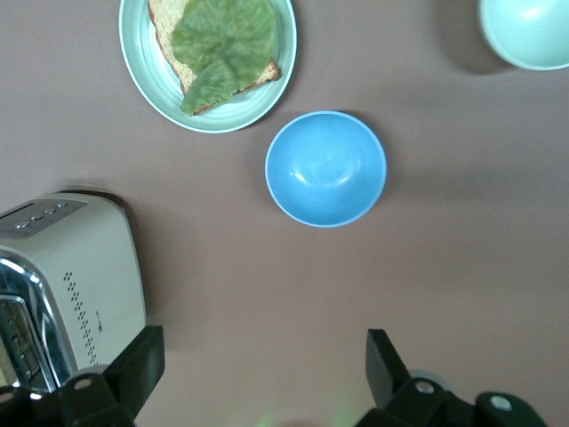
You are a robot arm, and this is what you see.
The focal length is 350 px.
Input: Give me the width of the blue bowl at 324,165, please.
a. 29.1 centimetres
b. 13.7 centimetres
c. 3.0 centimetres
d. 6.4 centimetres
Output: b. 13.7 centimetres
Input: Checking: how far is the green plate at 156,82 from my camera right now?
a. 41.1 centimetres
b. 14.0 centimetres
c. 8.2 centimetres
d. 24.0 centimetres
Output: a. 41.1 centimetres
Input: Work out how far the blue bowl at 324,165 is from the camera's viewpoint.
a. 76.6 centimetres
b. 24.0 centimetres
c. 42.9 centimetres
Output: c. 42.9 centimetres
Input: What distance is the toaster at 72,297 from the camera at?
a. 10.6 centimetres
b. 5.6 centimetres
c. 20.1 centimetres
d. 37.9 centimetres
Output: d. 37.9 centimetres
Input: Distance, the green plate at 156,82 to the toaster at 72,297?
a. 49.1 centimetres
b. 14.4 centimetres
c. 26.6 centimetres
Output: c. 26.6 centimetres
